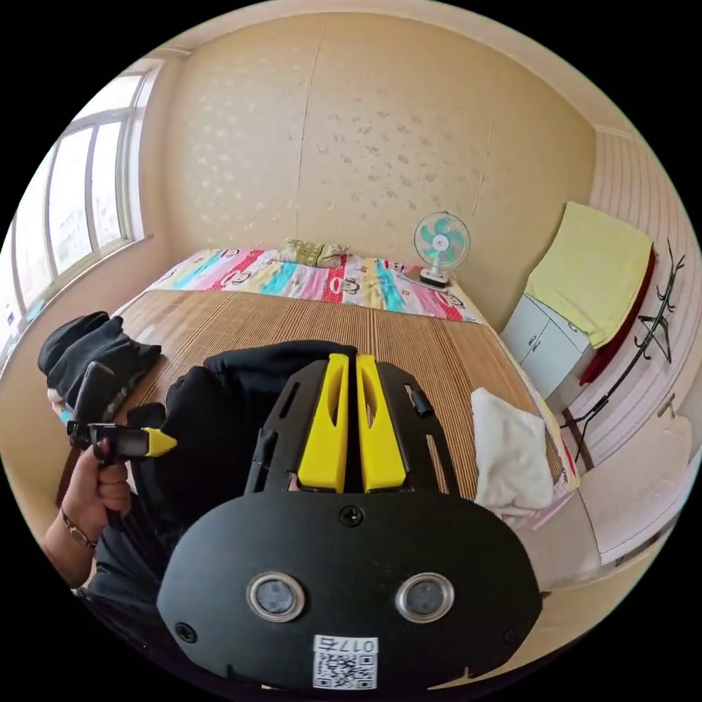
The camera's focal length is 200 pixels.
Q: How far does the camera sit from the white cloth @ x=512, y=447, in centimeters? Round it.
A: 45 centimeters.
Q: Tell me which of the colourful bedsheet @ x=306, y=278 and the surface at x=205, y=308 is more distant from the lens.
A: The colourful bedsheet @ x=306, y=278.
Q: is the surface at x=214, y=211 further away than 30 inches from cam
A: Yes.
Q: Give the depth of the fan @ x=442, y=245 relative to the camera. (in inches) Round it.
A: 50 inches.
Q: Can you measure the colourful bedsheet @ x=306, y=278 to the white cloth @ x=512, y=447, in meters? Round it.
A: 1.36 meters.
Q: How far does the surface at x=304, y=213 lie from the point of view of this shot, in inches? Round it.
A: 55 inches.
